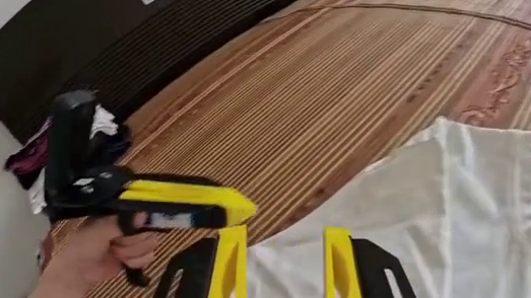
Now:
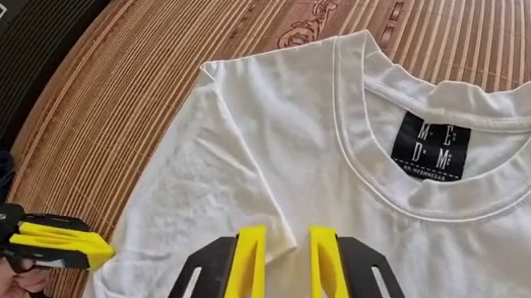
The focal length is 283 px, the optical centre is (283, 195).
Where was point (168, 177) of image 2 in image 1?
[346, 205]
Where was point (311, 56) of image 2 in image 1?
[492, 140]
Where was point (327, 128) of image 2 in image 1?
[502, 204]
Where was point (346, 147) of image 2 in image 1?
[518, 224]
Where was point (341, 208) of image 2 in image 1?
[508, 272]
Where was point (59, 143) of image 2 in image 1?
[200, 135]
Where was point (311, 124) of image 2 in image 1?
[489, 197]
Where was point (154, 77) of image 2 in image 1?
[326, 110]
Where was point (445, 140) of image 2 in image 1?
out of view
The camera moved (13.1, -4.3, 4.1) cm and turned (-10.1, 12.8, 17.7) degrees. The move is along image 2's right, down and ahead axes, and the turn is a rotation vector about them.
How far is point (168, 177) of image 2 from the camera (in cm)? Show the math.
Same point in image 1: (346, 205)
Lens distortion: too large to triangulate
Depth by eye: about 32.8 cm
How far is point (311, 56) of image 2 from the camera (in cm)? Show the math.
Same point in image 1: (492, 140)
Lens distortion: too large to triangulate
Depth by eye: about 30.0 cm
